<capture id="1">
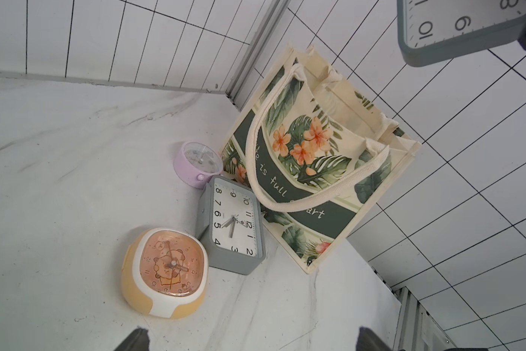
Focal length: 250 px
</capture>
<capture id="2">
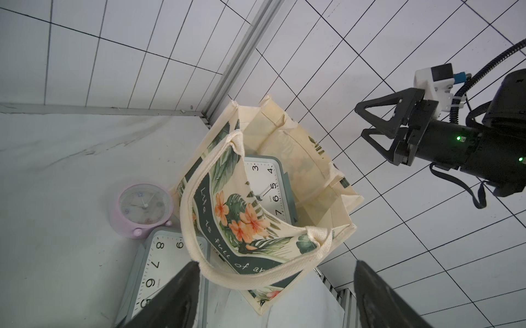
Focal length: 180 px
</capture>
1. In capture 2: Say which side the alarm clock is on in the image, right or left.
left
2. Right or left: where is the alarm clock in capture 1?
left
